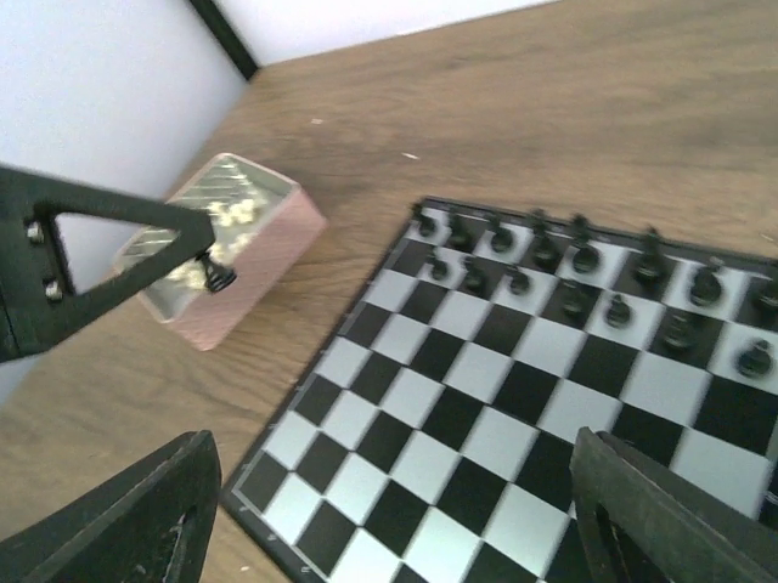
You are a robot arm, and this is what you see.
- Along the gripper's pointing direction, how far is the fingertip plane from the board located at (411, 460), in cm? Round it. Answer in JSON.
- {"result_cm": 14}
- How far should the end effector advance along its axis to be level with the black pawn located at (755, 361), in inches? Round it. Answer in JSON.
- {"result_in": 5}
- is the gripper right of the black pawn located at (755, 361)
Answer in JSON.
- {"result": false}
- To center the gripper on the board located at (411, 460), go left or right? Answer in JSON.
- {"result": "right"}
